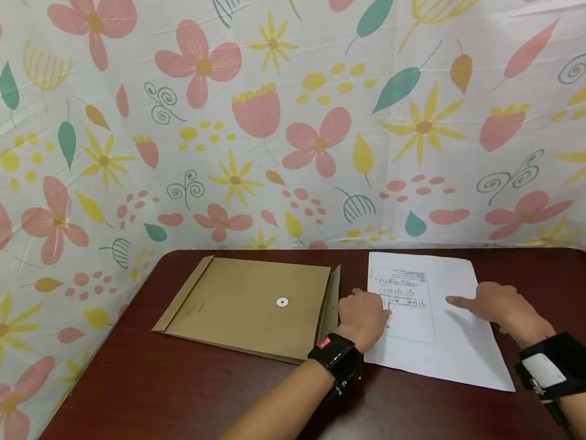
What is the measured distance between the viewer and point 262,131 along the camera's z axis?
52.6 cm

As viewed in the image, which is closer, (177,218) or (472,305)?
(472,305)

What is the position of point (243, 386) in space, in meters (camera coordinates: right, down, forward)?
(-0.084, 0.312, 0.484)

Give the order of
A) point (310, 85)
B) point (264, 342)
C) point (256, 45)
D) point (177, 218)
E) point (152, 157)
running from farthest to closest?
point (177, 218), point (152, 157), point (264, 342), point (310, 85), point (256, 45)

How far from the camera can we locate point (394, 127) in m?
0.499

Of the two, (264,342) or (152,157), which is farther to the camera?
(152,157)

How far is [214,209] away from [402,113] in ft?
1.468

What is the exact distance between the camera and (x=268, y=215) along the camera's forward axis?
0.679 m

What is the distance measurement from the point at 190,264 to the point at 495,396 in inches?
27.15

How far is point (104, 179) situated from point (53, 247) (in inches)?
7.84

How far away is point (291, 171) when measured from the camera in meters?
0.591

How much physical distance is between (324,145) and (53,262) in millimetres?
509

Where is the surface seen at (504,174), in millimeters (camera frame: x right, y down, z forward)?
(359, -85, 523)

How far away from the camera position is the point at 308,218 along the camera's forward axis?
67.8 centimetres

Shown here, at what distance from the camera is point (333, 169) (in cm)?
58.5

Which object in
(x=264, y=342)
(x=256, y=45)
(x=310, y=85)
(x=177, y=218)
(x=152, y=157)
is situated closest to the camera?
(x=256, y=45)

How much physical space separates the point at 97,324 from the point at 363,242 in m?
0.613

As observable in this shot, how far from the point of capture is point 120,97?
20.19 inches

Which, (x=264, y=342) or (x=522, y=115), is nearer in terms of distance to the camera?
(x=522, y=115)

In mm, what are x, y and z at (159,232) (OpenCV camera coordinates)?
(-363, 37, 757)

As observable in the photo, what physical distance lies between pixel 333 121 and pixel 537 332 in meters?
0.431

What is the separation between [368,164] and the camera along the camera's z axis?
56.7cm

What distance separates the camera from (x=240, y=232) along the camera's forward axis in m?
0.734
